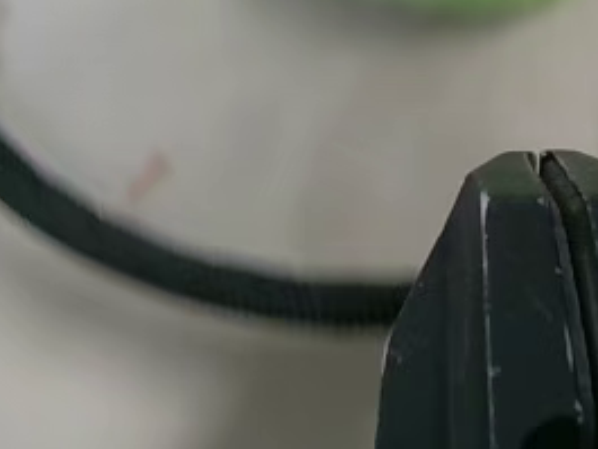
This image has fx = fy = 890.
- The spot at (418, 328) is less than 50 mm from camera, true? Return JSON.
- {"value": false}
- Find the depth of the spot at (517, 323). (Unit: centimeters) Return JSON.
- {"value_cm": 6.5}
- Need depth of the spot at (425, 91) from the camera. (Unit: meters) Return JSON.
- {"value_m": 0.119}
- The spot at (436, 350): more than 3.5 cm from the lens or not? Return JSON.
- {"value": true}
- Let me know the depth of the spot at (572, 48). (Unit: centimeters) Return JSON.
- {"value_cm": 11.7}
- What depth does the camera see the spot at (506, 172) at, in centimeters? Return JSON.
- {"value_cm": 8.3}
